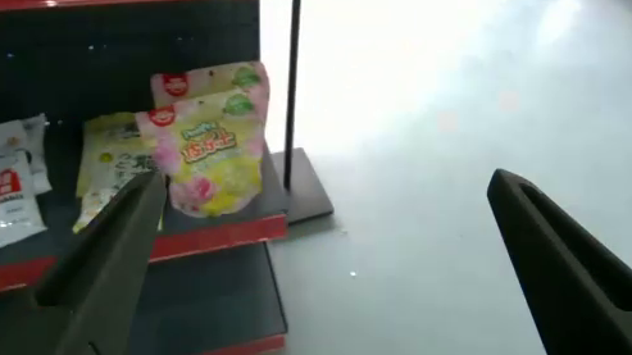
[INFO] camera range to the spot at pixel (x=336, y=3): 7 feet.
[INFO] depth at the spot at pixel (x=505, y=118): 6 feet.
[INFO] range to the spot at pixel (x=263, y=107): 2 feet.
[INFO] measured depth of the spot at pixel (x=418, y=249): 4 feet.
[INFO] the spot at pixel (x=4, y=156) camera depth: 2 feet.
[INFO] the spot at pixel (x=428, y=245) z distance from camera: 4 feet.
